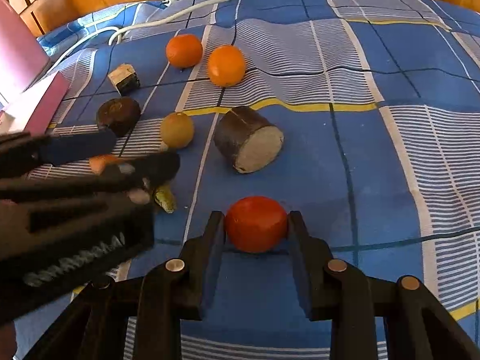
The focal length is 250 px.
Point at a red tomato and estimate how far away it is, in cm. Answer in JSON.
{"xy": [256, 220], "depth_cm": 11.1}
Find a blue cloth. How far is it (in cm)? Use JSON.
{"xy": [432, 154], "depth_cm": 14.0}
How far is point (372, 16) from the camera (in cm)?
26.8
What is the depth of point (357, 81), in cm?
19.7
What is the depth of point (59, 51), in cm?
41.1
